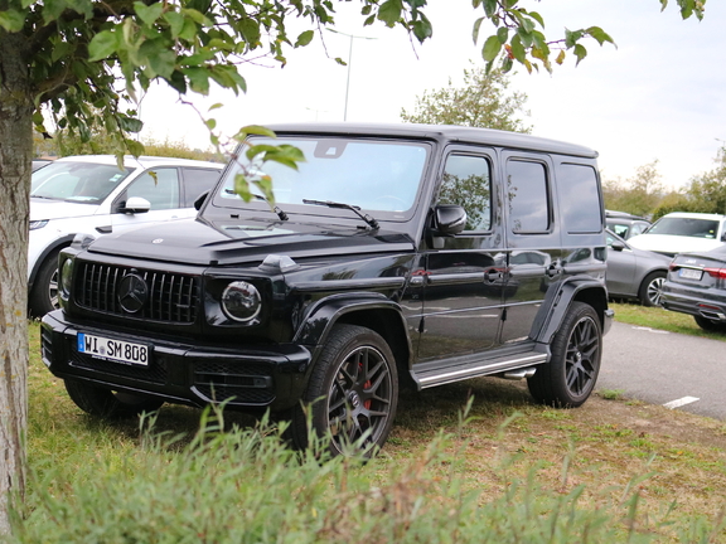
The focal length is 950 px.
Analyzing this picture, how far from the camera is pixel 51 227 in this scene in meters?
9.47

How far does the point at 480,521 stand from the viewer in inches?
97.3

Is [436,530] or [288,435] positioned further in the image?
[288,435]

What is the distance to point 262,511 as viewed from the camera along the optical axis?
2.26m

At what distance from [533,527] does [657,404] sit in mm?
5735

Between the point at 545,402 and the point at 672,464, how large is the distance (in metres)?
1.51

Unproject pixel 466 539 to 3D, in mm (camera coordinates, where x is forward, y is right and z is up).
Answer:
(2342, 256, -660)

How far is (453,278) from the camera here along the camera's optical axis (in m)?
5.97

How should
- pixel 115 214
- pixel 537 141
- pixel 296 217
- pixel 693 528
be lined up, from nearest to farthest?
1. pixel 693 528
2. pixel 296 217
3. pixel 537 141
4. pixel 115 214

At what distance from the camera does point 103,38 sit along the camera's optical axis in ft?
7.95

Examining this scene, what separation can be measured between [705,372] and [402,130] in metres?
5.35

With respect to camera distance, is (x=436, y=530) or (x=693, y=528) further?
(x=693, y=528)

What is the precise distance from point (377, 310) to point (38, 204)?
18.6ft

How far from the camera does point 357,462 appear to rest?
2.64 metres

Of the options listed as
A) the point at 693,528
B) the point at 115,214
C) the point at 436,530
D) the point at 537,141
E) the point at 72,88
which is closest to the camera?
the point at 436,530

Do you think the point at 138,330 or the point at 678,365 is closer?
the point at 138,330

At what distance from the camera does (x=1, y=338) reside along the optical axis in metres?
3.57

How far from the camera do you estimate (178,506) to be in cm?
226

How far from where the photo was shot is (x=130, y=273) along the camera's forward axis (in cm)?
501

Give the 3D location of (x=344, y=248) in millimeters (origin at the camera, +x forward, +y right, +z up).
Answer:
(5241, -101, 129)

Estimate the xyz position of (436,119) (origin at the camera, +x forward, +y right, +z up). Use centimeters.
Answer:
(3786, 294, 610)

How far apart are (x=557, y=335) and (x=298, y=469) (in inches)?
189

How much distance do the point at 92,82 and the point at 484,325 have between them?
10.8 ft
